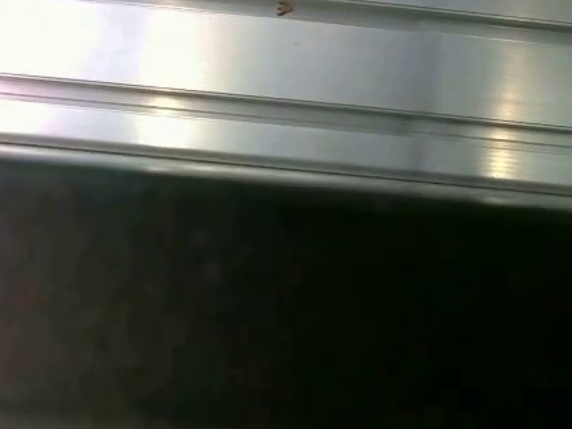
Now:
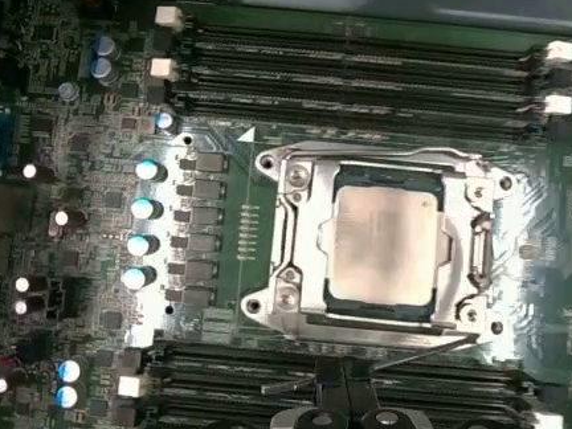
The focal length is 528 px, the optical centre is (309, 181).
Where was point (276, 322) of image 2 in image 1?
out of view
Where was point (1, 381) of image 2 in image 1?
out of view
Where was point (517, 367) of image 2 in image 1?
out of view
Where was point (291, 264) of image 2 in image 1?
out of view
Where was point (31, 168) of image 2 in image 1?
out of view
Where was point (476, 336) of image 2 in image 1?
out of view
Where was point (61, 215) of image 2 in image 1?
out of view
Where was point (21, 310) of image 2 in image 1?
out of view
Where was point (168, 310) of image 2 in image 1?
out of view
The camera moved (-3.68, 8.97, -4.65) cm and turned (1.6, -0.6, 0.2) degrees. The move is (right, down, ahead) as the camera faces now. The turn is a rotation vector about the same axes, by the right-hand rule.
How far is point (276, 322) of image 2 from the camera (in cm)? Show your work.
In image 1: out of view, so can't triangulate
Depth by eye ≈ 20.0 cm
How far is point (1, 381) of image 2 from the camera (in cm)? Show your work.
In image 1: out of view, so can't triangulate
Depth by eye ≈ 18.7 cm
